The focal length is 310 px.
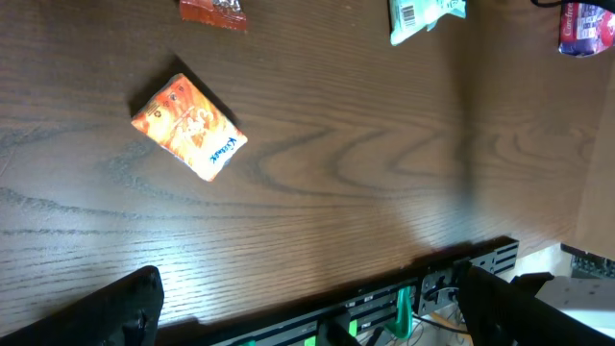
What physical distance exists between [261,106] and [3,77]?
0.597 feet

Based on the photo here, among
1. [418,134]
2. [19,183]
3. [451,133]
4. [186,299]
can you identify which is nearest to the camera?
[19,183]

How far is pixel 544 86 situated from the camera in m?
0.586

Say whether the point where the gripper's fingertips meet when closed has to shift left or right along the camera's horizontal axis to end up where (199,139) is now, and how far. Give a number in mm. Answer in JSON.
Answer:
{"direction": "left", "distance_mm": 85}

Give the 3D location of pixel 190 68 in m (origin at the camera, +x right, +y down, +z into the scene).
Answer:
(-0.099, -0.088, 0.259)

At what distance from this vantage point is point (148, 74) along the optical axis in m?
0.244

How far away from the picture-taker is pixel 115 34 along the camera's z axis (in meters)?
0.228

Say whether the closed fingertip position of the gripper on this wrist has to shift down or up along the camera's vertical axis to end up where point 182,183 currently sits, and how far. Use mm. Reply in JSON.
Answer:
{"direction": "up", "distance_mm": 26}

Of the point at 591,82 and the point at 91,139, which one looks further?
the point at 591,82

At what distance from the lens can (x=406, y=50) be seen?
15.04 inches

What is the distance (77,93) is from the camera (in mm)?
223

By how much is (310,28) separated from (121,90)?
0.181 metres

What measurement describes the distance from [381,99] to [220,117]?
209 millimetres

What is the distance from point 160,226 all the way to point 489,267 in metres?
0.550

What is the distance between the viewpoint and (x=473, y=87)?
0.468m

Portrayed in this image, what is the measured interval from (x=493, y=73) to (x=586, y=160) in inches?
20.16

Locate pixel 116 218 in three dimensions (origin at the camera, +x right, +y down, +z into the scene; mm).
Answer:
(-157, 37, 253)

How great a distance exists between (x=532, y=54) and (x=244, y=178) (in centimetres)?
55.5

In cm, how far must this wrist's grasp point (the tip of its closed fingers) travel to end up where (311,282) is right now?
29.8

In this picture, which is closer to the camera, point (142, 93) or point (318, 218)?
point (142, 93)

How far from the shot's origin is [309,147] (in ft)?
1.105

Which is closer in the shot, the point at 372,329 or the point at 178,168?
the point at 178,168

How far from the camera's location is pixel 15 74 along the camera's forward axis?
0.204m

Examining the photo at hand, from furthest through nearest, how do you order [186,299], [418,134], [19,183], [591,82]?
[591,82] > [418,134] > [186,299] > [19,183]

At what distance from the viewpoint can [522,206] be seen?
2.084 feet

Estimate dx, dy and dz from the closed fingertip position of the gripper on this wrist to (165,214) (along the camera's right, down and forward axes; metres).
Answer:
(-0.125, 0.002, 0.177)

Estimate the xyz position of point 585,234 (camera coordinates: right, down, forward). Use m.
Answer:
(0.744, 0.162, 0.831)
